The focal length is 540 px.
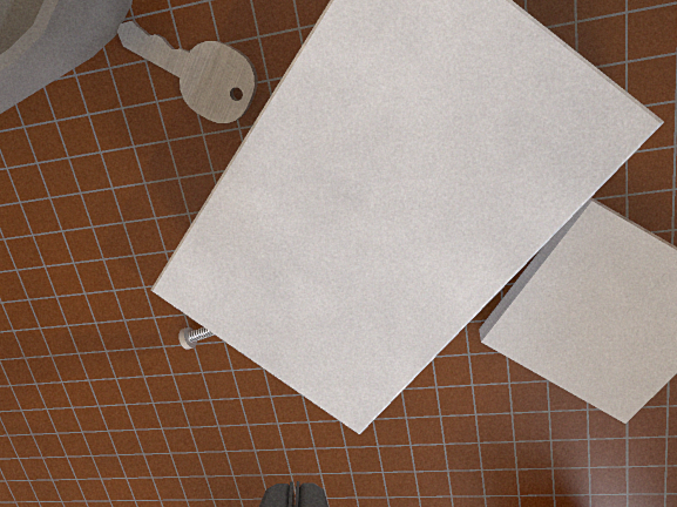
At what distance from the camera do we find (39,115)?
0.178 meters

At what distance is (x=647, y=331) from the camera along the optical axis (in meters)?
0.163

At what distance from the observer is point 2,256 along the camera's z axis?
0.201 meters

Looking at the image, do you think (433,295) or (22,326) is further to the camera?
(22,326)

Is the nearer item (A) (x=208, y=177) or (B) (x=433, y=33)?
(B) (x=433, y=33)

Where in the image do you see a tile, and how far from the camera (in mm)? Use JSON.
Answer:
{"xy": [604, 311], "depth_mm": 163}

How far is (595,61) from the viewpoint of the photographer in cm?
14.7

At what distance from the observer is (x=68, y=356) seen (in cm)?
21.3

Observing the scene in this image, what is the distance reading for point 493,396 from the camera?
18.9 cm

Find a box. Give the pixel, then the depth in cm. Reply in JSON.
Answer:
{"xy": [397, 184], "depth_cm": 13.4}

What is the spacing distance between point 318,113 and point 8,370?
0.178m

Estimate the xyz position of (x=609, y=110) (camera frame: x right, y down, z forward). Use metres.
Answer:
(0.060, -0.031, 0.120)

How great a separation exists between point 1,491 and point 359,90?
24.8cm

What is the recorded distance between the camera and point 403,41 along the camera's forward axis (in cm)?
12.2

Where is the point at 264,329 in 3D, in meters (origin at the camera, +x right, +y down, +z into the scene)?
(-0.021, 0.022, 0.155)

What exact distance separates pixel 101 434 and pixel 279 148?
0.160 meters

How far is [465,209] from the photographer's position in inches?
5.25

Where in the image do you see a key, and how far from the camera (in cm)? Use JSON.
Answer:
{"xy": [200, 72], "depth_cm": 16.1}

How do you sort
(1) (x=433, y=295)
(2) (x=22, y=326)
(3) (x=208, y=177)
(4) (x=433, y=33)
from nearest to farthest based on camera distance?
(4) (x=433, y=33) < (1) (x=433, y=295) < (3) (x=208, y=177) < (2) (x=22, y=326)

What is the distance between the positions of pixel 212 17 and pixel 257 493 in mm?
180
